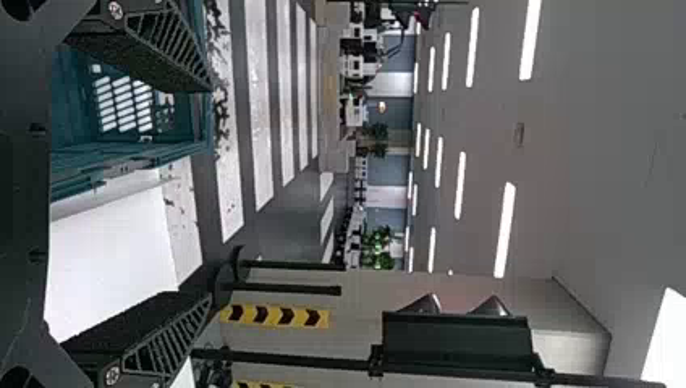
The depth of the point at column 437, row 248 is 8.24m.
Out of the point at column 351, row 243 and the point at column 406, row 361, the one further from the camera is the point at column 351, row 243.
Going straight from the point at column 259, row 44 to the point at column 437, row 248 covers 6.43m.
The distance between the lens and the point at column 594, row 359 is 2.35m.
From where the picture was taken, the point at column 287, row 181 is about 4.37m away.
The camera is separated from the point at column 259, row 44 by 3.21m.
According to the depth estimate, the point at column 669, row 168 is 1.90m from the camera.
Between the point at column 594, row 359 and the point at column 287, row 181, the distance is 3.38m.
